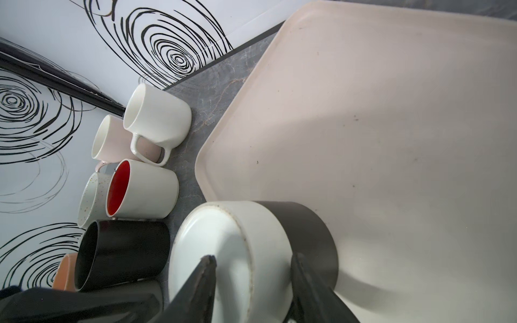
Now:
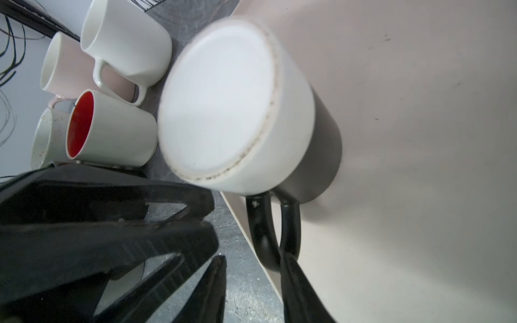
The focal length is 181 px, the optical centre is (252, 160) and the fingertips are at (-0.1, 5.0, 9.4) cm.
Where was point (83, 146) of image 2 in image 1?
[120, 206]
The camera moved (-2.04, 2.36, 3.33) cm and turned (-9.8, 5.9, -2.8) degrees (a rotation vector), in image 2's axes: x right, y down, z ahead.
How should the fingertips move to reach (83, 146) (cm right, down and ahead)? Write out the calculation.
Match in image 1: (120, 206)
Lens distortion: small, but non-square pixels can throw off triangulation
Estimated depth ≈ 20.2 cm
Right of the camera ≈ -18.9 cm
Down from the camera ≈ -1.4 cm
Offset = (right, down, depth) - fingertips = (-18.9, -1.4, 20.2) - (-0.1, 5.0, 9.4) = (-18.8, -6.4, 10.8) cm
Is that point where the fingertips would close? no
